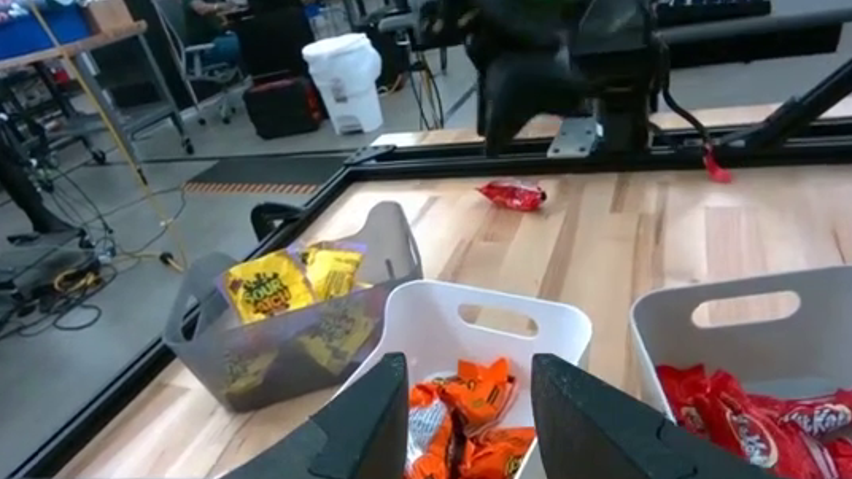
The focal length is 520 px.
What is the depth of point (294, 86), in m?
3.77
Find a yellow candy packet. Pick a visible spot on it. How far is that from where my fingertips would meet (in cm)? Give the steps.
Where the fingertips would meet: pixel (471, 374), depth ~ 11.0 cm
Yellow candy packet: pixel (266, 285), depth ~ 41.9 cm
Forward = object depth - fingertip depth = 41.9 - 11.0 = 30.9 cm
Right of the fingertips ~ -13.9 cm
Down from the fingertips ~ -1.8 cm
Straight-line distance = sqrt(forward**2 + right**2 + down**2) = sqrt(30.9**2 + (-13.9)**2 + (-1.8)**2) = 33.9 cm
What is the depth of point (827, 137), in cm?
52.1
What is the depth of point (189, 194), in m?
3.50
